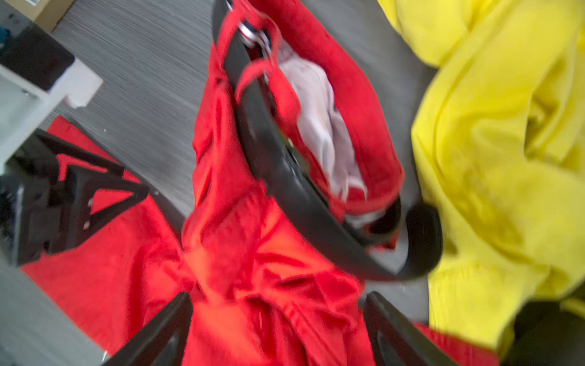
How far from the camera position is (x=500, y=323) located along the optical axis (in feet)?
0.632

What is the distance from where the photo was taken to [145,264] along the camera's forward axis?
0.261m

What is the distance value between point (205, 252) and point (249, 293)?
0.215 ft

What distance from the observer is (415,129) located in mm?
252

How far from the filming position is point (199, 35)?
0.303 m

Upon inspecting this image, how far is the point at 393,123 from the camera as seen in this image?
0.269 m

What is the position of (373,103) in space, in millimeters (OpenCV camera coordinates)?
(100, -84, 228)

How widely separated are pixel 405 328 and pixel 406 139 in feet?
0.811

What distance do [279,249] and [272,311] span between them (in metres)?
0.094

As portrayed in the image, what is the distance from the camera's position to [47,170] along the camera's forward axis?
15.5 cm

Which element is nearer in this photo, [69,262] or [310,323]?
[310,323]

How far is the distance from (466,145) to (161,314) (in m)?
0.296

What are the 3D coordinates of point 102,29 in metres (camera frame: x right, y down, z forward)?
(-0.279, -0.224, 0.316)

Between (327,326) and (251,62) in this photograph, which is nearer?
(251,62)

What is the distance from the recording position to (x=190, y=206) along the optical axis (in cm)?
27.5

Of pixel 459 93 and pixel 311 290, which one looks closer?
pixel 311 290

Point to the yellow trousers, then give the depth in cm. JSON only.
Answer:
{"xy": [491, 159], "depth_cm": 20.0}

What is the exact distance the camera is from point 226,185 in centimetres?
16.3
